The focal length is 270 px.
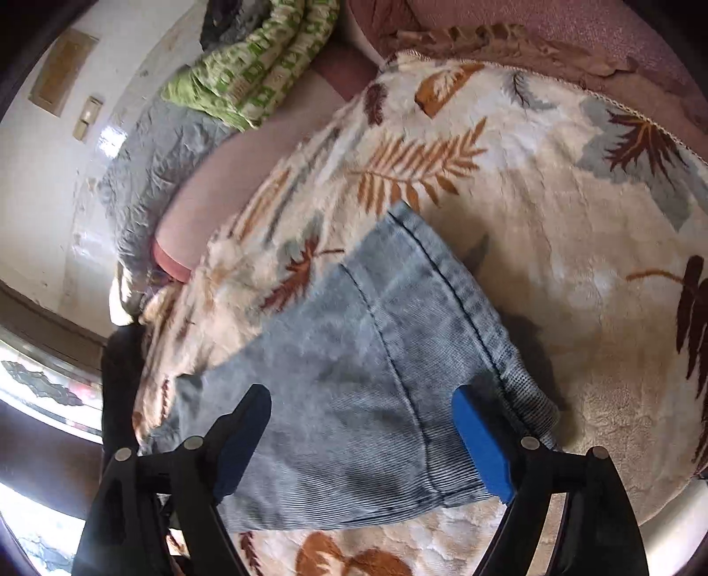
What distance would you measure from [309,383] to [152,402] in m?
0.585

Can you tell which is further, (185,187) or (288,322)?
(185,187)

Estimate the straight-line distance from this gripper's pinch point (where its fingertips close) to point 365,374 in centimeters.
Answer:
3.4

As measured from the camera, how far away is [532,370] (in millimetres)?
110

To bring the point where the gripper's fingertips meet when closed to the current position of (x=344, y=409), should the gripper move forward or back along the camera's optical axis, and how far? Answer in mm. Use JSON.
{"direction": "forward", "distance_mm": 29}

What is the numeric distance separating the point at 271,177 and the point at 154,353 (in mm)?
576

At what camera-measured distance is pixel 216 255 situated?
52.3 cm

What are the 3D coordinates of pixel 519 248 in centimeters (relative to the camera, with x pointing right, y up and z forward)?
(9.5, 3.8, 13.7)

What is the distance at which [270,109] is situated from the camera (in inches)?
16.27

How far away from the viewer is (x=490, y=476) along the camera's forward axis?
69mm

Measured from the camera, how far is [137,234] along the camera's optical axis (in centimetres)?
57.4

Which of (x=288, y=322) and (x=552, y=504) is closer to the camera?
(x=552, y=504)

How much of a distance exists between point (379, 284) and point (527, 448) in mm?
135

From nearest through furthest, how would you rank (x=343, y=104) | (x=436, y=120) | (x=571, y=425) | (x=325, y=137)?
(x=571, y=425)
(x=436, y=120)
(x=325, y=137)
(x=343, y=104)

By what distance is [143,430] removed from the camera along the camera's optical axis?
506mm

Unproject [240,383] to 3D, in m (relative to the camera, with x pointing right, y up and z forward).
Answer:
(-0.123, -0.074, 0.258)

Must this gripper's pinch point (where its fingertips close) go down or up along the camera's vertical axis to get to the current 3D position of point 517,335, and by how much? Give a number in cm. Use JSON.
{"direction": "up", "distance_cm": 2.5}

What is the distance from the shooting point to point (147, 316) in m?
0.736

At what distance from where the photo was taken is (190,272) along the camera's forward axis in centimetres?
69.3

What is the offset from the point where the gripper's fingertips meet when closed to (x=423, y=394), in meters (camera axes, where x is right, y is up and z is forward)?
(0.033, -0.006, 0.004)

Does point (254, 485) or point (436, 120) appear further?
point (436, 120)

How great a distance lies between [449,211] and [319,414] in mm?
170

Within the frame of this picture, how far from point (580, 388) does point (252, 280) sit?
1.168 feet

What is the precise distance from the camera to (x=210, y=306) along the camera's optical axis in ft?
1.417

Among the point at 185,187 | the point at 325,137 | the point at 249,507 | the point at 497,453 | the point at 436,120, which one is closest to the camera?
the point at 497,453

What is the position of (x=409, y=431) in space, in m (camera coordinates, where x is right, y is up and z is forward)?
(0.026, -0.060, 0.126)

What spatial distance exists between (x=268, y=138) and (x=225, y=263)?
0.307m
